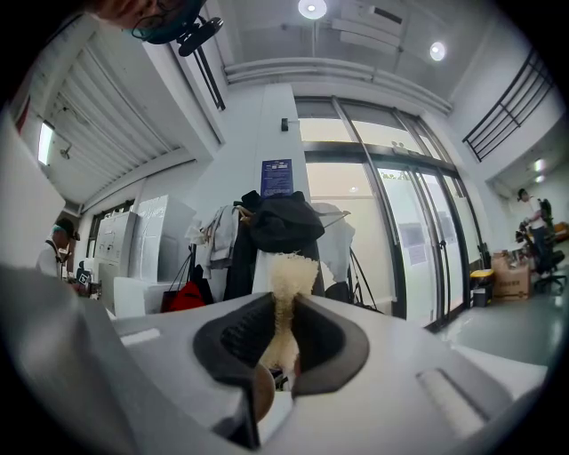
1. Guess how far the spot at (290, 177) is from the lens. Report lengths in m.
1.211
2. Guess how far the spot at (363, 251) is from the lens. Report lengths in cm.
133.0
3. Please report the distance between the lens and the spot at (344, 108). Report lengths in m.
2.033
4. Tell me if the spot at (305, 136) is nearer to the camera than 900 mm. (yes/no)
no
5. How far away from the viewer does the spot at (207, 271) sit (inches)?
27.0
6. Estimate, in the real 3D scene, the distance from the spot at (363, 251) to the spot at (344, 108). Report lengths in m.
2.748
